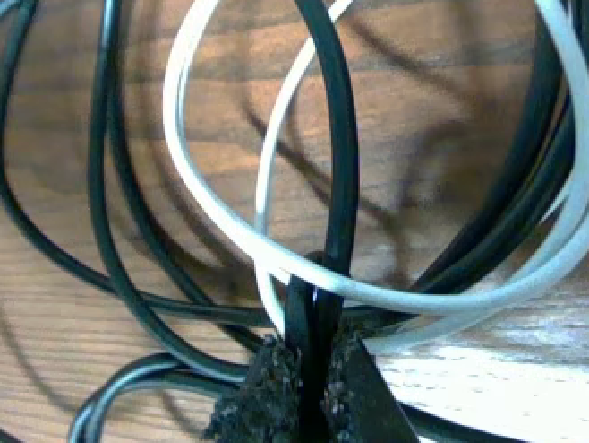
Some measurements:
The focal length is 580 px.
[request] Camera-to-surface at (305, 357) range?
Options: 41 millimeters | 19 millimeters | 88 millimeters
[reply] 88 millimeters
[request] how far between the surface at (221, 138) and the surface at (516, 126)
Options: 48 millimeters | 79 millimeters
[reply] 79 millimeters
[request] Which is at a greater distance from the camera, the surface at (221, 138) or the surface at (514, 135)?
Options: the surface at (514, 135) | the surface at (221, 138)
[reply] the surface at (221, 138)
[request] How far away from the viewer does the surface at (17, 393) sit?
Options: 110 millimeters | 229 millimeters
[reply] 229 millimeters
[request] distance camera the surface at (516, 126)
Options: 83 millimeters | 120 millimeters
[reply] 120 millimeters
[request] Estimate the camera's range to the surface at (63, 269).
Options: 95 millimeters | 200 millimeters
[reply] 200 millimeters
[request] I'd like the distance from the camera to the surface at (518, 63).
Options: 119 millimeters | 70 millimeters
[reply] 119 millimeters
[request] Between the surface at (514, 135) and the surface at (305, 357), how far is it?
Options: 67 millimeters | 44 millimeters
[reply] 67 millimeters
